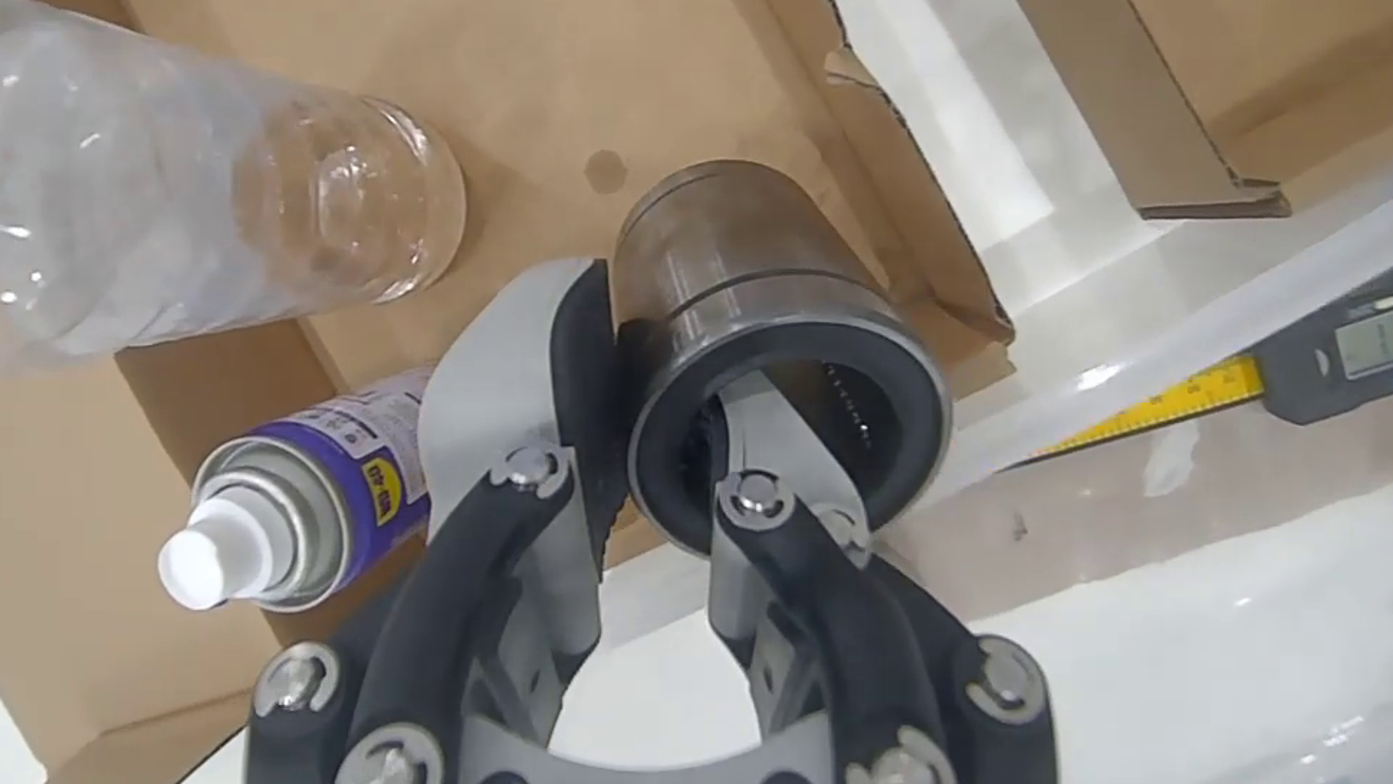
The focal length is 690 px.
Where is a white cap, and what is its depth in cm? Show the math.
Pixel: (233, 548)
Opposite edges: (180, 602), (277, 505)
Size in pixels = √((277 − 180)² + (602 − 505)²) = 137 px
Actual size ≈ 2.7 cm
Depth = focal length × actual size / size in pixels = 690 × 2.7 / 137 = 13.6 cm
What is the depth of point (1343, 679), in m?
0.197
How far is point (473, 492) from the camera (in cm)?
9.3
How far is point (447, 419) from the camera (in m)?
0.105
